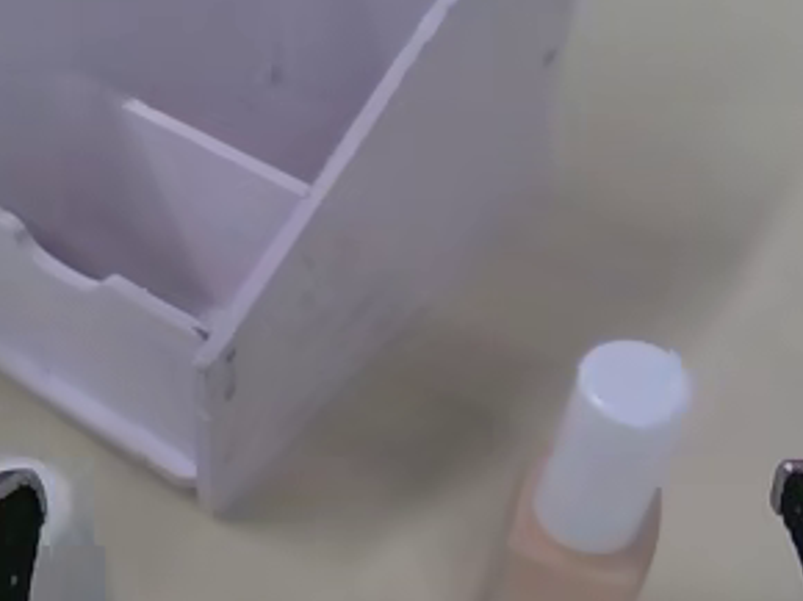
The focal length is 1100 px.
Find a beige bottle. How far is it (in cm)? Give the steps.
Position in the image: (582, 538)
Endpoints: (518, 496), (653, 544)
Apparent span = √((653 − 518)² + (544 − 496)²) = 143 px
Actual span ≈ 3.2 cm
Distance = focal length × actual span ÷ apparent span = 1100 × 3.2 ÷ 143 = 24.6 cm
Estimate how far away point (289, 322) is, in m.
0.29
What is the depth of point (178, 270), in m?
0.36
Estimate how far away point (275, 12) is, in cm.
41.8
